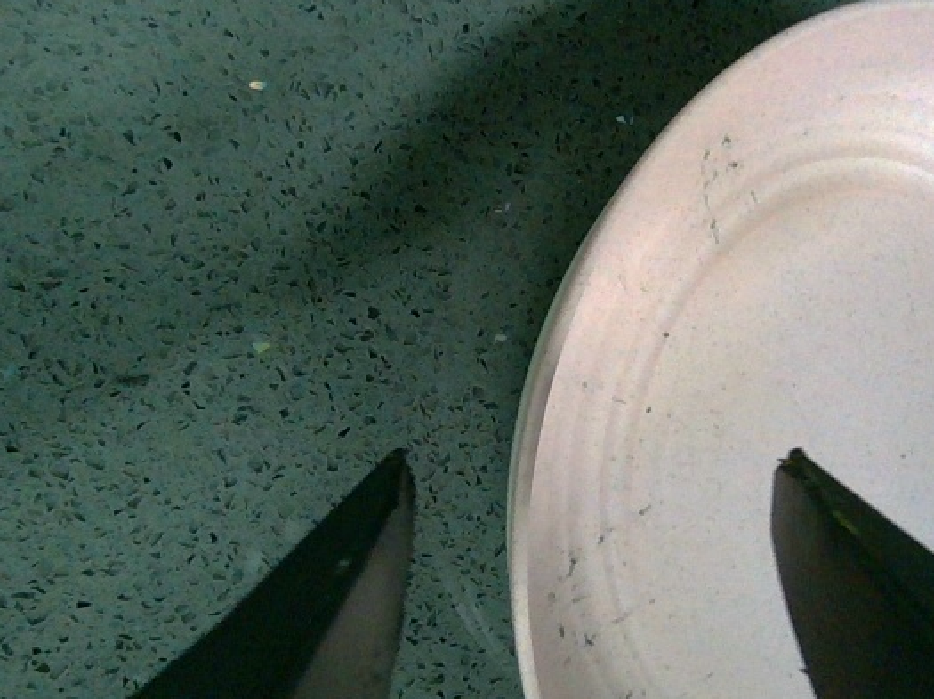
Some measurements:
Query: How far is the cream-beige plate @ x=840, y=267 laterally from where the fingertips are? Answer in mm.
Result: Should be 75 mm right.
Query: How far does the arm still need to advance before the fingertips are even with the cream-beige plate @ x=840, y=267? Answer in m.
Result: 0.093 m along the approach axis.
